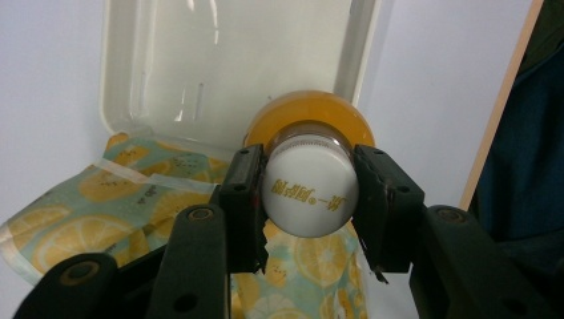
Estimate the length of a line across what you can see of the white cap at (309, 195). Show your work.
Real size ≈ 3.4 cm
Edge pixels: (309, 134), (309, 237)
Size in the image = 237 − 134 = 103 px
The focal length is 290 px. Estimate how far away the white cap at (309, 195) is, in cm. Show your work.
Distance = focal length × real size / size in the image = 290 × 3.4 / 103 = 9.6 cm
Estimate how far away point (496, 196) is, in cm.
33.6
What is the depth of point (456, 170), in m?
0.27
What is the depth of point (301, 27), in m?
0.25
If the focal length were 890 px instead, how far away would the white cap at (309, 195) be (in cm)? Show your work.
Distance = focal length × real size / size in the image = 890 × 3.4 / 103 = 29.4 cm
